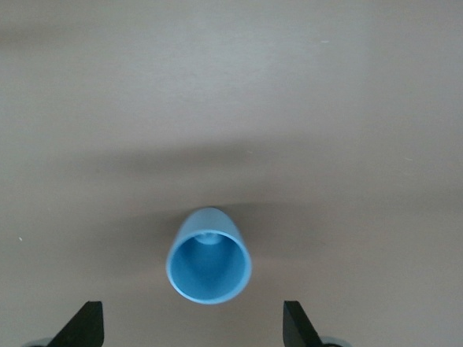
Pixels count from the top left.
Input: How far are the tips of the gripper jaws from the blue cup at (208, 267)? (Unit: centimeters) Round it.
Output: 19
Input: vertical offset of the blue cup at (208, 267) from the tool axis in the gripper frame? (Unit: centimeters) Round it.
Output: down by 4
